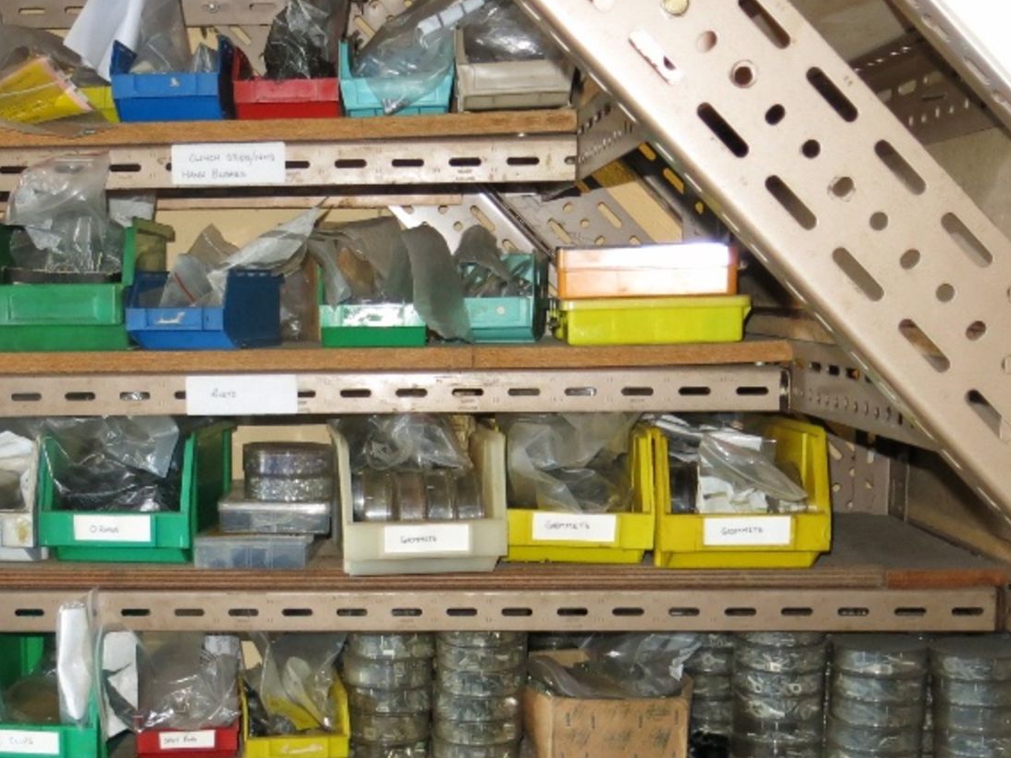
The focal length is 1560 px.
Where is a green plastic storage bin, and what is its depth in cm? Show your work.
Position in the image: (140, 524)
Opposite edges: (41, 543), (227, 479)
Size in the image = √((227 − 41)² + (543 − 479)²) = 197 px
Real size ≈ 16.4 cm
Distance from the camera = focal length × real size / size in the image = 1560 × 16.4 / 197 = 129.9 cm
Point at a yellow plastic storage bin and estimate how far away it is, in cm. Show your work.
Position in the image: (652, 319)
Opposite edges: (557, 323), (746, 317)
Size in the image = √((746 − 557)² + (323 − 317)²) = 189 px
Real size ≈ 14.7 cm
Distance from the camera = focal length × real size / size in the image = 1560 × 14.7 / 189 = 121.3 cm
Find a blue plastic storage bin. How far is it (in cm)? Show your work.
Position in the image: (211, 319)
Opposite edges: (126, 319), (279, 309)
Size in the image = √((279 − 126)² + (319 − 309)²) = 153 px
Real size ≈ 12.2 cm
Distance from the camera = focal length × real size / size in the image = 1560 × 12.2 / 153 = 124.4 cm
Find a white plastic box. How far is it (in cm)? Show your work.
Position in the image: (435, 533)
Opposite edges: (341, 545), (506, 503)
Size in the image = √((506 − 341)² + (545 − 503)²) = 170 px
Real size ≈ 13.7 cm
Distance from the camera = focal length × real size / size in the image = 1560 × 13.7 / 170 = 125.7 cm
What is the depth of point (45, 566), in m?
1.305
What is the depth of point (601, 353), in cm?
121.3
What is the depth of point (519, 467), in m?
1.329
